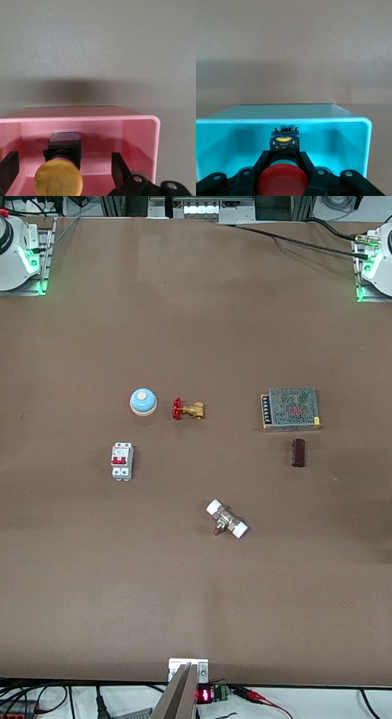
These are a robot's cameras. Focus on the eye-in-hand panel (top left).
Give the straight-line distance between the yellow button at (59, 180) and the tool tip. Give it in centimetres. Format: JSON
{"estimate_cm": 4.5}
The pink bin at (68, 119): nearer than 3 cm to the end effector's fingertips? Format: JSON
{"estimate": false}
